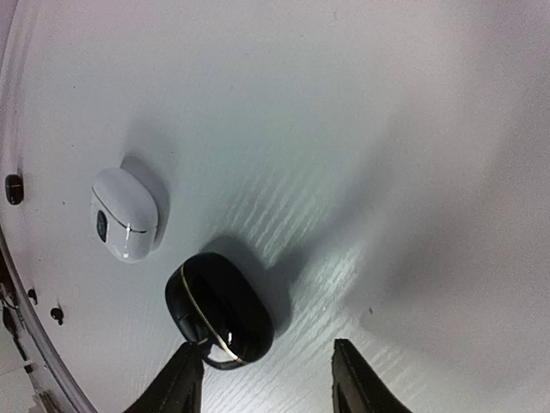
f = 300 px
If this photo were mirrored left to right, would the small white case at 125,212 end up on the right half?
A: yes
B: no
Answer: A
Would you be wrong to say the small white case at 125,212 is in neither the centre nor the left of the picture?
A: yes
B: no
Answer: A
